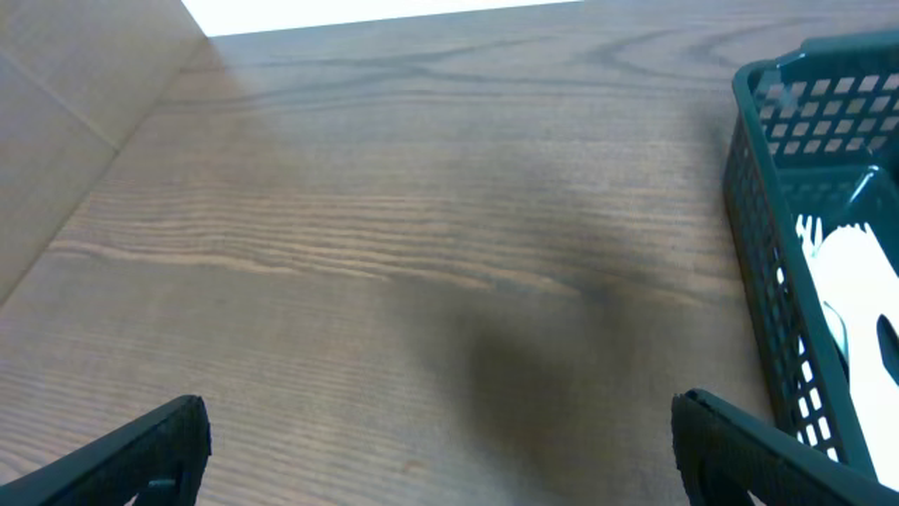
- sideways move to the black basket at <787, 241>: 15 cm to the right.
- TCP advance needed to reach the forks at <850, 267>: 17 cm.
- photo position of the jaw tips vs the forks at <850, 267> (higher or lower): Lower.
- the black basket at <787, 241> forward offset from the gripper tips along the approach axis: 12 cm.
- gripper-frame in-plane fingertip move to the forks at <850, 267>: 24 cm to the right, 5 cm down.
